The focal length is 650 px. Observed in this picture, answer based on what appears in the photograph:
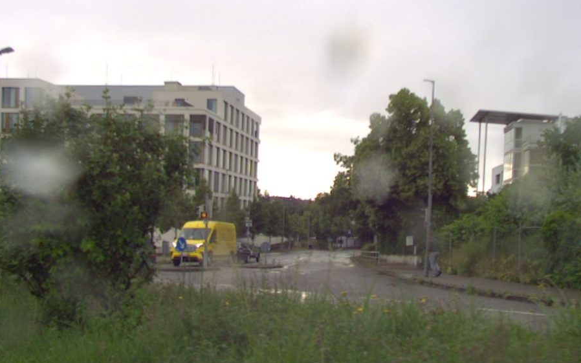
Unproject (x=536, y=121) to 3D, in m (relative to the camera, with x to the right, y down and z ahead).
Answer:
(27.78, -6.43, 73.37)

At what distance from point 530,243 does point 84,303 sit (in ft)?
59.4

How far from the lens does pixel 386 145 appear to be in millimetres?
41764

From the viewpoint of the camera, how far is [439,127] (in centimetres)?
4188

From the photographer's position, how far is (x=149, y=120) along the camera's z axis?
5.89 meters

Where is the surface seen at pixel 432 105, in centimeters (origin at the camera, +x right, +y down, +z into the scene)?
(942, -490, 4320)

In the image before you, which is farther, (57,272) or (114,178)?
(114,178)

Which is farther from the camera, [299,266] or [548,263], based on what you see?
[548,263]

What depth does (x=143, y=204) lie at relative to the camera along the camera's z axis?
19.3ft

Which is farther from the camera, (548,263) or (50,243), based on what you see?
(548,263)

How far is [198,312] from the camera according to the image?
711cm

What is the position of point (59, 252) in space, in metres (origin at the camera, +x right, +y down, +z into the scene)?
(-2.14, 0.64, 5.93)

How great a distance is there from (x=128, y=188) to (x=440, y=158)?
36.0 metres

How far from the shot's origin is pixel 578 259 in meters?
17.4

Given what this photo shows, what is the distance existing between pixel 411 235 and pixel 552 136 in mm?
27016

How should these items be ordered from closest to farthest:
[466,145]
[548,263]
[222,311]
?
[222,311]
[548,263]
[466,145]

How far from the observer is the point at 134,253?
5.62 meters

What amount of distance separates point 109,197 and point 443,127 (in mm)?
37000

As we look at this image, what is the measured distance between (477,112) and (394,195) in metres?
35.3

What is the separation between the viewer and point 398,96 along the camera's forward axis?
137 feet

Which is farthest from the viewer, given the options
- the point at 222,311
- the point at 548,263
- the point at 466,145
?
the point at 466,145

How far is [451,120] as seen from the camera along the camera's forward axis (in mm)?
40745

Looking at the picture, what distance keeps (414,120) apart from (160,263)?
36.8 metres
